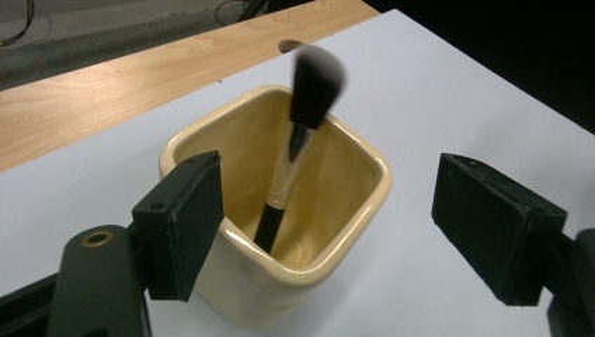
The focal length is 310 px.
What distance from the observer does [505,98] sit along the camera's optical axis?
1.457ft

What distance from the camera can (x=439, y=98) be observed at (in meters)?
0.402

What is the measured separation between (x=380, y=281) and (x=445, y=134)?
213 millimetres

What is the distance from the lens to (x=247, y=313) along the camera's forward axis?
0.153m

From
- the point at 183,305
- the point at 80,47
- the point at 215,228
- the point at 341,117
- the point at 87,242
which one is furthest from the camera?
the point at 80,47

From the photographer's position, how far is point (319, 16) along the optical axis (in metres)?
0.498

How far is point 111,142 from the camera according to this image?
24.3 centimetres

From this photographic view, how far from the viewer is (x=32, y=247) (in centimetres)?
18.8

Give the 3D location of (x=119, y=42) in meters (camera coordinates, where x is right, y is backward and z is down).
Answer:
(-0.814, -1.386, -0.578)

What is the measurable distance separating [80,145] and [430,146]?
335 millimetres

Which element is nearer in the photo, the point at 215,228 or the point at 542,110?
the point at 215,228

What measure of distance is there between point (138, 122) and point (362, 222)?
222 mm

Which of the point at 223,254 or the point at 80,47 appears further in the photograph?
the point at 80,47

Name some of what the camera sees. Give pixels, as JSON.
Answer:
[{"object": "cream ceramic cup", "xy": [351, 211]}]

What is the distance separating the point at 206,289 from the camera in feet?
0.570

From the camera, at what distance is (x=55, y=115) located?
0.266m

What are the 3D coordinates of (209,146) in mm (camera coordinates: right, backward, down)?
(-41, -144, -10)

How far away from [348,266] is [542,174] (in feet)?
0.960
